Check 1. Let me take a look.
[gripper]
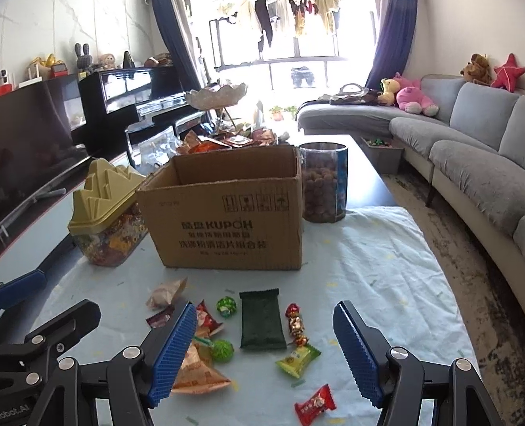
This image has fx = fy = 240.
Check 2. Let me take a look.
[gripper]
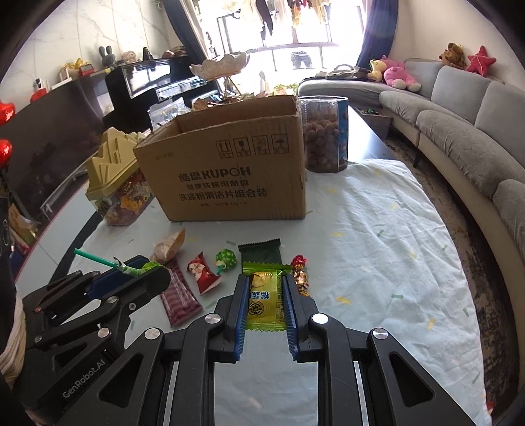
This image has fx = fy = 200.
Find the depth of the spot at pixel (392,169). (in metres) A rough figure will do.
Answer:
roughly 0.32 m
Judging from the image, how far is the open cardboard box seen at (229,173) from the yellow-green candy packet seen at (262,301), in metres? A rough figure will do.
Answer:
roughly 0.18 m
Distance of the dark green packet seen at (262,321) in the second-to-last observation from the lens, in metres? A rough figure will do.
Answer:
roughly 0.27 m
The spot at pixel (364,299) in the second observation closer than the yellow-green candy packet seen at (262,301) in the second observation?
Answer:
no
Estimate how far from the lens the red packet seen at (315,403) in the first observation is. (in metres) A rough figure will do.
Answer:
roughly 0.17 m
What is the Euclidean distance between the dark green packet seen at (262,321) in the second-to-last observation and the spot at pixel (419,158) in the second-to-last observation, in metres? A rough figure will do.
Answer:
roughly 1.41 m
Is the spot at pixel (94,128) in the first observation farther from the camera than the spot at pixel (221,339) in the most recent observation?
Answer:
yes
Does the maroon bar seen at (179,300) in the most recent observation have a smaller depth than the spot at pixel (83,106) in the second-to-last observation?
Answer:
yes
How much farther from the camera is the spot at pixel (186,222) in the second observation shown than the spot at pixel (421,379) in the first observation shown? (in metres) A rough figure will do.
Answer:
0.27 m
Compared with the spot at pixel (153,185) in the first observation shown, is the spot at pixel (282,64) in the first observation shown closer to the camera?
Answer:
no
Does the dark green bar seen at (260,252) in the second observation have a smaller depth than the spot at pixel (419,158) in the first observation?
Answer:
yes
